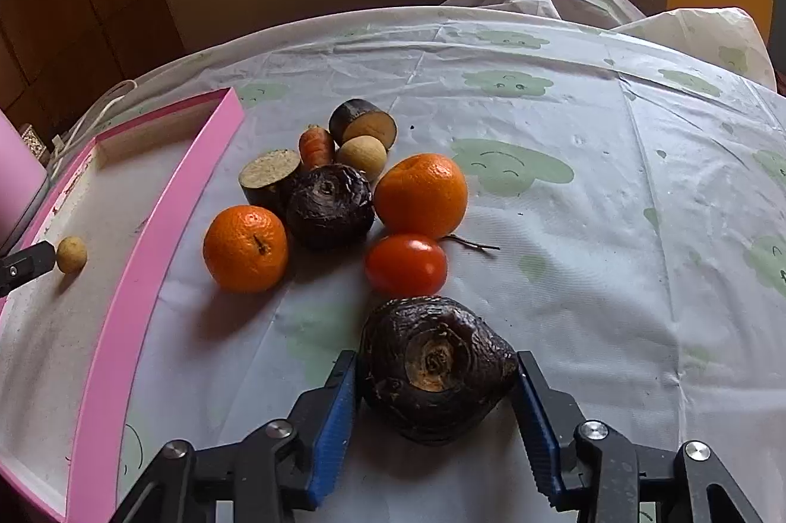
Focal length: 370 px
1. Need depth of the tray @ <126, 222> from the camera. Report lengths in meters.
0.188 m.
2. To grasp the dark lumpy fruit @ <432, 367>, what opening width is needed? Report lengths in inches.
1.9 in.
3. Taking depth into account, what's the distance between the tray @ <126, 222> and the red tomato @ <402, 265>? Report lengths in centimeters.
21.6 cm.
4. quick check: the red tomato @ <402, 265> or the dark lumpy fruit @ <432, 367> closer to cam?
The dark lumpy fruit.
